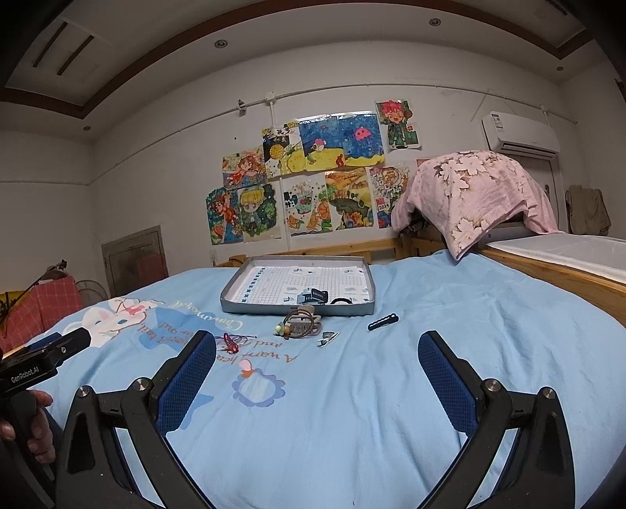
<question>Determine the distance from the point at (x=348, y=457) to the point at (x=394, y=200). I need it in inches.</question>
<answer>56.4</answer>
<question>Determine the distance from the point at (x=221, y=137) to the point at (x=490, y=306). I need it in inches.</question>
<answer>69.0</answer>
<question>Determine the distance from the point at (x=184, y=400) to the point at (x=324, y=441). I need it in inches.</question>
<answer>6.4</answer>
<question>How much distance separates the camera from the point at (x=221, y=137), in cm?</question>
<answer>143.8</answer>
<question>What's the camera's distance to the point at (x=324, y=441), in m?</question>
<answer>0.176</answer>
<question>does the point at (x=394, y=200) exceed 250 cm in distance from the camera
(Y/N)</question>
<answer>N.</answer>
